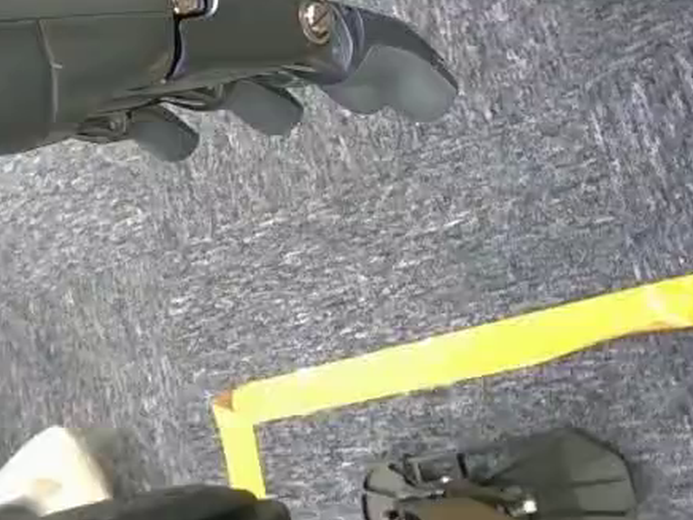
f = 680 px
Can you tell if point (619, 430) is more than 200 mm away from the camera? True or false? true
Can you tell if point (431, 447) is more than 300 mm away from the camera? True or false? true
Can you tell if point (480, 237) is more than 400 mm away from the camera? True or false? true
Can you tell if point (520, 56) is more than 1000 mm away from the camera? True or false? false
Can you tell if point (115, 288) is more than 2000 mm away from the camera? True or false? false
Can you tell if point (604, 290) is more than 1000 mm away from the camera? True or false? false
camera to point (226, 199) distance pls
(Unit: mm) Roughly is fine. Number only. 752
